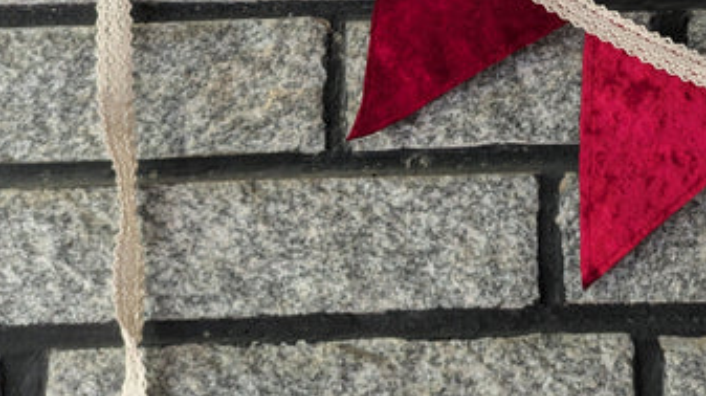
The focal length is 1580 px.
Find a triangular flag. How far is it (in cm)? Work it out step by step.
Pixel: (646, 149)
Edge pixels: (583, 286), (681, 80)
Size in pixels = √((681 - 583)² + (286 - 80)²) = 228 px
Actual size ≈ 13.0 cm
Distance = focal length · actual size / size in pixels = 1580 · 13.0 / 228 = 90.1 cm
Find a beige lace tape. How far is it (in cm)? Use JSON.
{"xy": [122, 130], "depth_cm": 89.9}
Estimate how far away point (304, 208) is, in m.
0.926
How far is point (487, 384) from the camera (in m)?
0.927
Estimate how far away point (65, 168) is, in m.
0.925
